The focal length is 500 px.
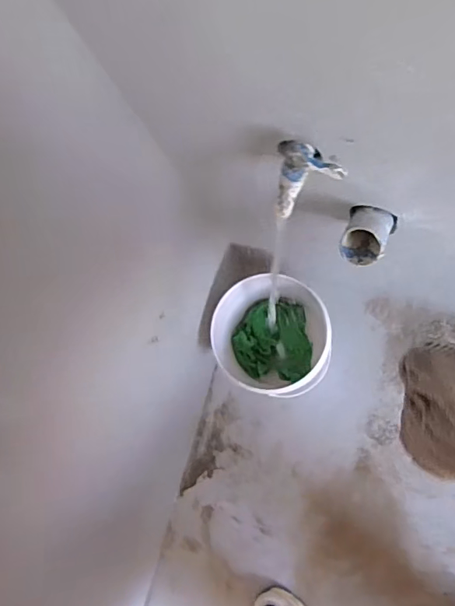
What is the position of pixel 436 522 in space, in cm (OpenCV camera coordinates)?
(41.5, 43.6, 92.7)

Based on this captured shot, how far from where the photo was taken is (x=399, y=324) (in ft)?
3.331

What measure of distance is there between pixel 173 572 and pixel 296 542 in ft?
0.895

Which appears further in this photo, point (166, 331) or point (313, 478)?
point (313, 478)

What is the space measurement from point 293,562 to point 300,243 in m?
0.651

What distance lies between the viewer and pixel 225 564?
100.1cm

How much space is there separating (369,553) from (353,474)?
162 millimetres

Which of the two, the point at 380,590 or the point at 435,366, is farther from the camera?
the point at 380,590

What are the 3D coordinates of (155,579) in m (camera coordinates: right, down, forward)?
(-0.151, 0.590, 1.040)

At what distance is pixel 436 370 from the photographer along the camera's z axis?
47.8cm

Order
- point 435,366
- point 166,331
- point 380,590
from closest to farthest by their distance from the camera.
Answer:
point 435,366, point 166,331, point 380,590

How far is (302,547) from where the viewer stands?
3.226 ft

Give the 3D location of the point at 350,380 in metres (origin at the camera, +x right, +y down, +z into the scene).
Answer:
(0.257, 0.164, 1.010)

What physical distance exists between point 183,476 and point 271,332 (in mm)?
364

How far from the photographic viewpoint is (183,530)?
104.2 cm

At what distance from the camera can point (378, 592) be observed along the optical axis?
3.103 ft

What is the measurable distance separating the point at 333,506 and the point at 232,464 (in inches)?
8.87

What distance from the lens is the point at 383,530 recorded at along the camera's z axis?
0.953 metres

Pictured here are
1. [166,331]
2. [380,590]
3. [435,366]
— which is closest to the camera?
[435,366]

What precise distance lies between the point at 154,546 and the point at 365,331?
0.621 meters

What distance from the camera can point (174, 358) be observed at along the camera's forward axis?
843 millimetres

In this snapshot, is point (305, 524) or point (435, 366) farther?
point (305, 524)

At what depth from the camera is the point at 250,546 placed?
0.993 metres
